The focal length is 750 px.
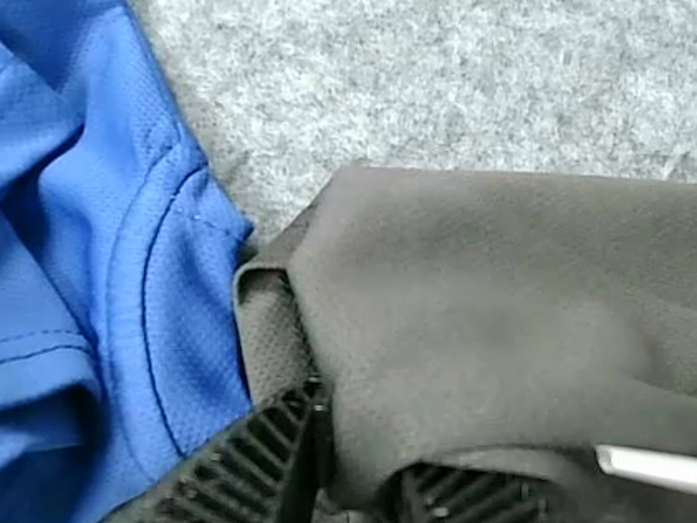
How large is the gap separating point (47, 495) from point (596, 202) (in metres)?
0.117

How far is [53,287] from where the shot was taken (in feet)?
0.521

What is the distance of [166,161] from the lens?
0.159 m

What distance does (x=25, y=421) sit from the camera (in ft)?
0.409

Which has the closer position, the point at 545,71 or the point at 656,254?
the point at 656,254

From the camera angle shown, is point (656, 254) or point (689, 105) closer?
point (656, 254)

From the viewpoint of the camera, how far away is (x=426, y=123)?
0.585ft

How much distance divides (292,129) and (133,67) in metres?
0.038

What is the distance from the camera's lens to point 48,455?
13.8cm

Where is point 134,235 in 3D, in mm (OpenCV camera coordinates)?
(-42, -5, 150)

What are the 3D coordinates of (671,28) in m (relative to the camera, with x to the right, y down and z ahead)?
(0.079, -0.057, 0.182)

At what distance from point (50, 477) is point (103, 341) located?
2.6cm

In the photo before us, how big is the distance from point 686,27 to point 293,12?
0.097 meters

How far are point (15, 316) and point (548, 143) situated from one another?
0.389 feet

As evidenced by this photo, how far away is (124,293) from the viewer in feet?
0.478

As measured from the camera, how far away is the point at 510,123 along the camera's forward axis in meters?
0.177

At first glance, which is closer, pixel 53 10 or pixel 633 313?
pixel 633 313

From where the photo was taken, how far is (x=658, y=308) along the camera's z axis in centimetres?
13.8

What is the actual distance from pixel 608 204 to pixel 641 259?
0.012 m

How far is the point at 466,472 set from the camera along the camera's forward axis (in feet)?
0.354

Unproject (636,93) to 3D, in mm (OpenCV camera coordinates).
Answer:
(69, -40, 177)
